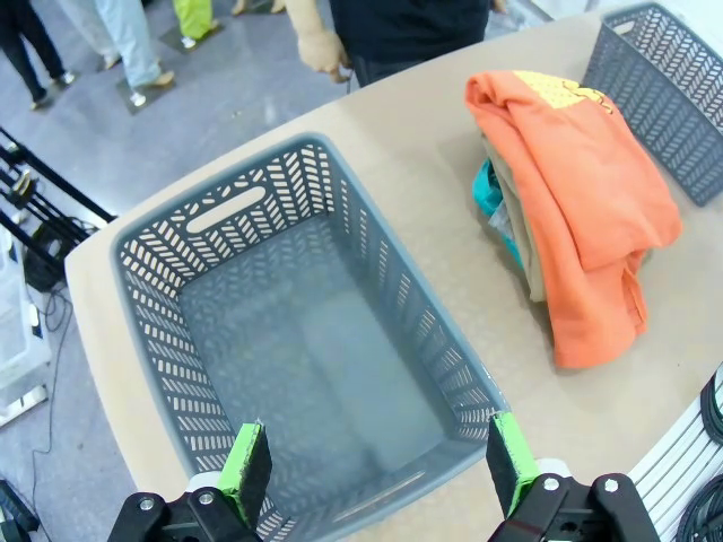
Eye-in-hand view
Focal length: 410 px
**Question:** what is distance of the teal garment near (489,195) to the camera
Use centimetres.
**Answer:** 41.5 cm

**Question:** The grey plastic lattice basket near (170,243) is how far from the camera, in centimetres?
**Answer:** 36.4 cm

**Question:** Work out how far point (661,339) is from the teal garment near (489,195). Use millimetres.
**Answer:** 269 mm

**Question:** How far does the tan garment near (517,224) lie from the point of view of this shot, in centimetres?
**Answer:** 38.7 cm

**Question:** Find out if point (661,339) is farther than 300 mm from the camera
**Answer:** Yes

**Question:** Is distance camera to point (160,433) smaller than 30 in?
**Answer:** Yes

